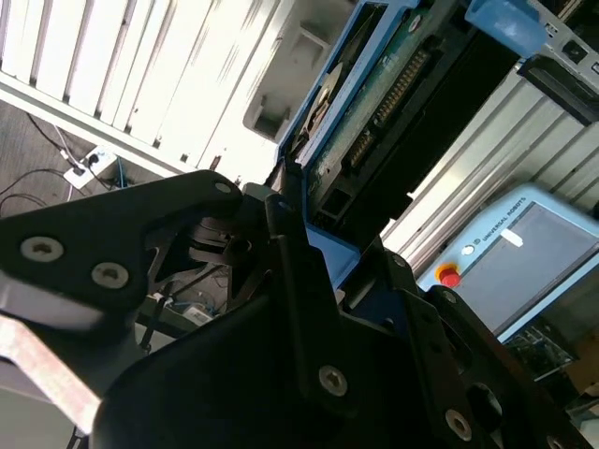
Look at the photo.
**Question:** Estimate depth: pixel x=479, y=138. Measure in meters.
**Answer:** 0.50m

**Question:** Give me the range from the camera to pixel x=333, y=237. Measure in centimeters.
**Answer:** 13cm

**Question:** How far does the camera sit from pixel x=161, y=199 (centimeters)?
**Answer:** 9cm

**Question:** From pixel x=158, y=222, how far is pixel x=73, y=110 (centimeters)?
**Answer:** 49cm

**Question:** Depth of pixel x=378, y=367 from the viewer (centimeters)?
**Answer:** 8cm

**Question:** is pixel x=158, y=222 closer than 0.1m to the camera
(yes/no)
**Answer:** Yes

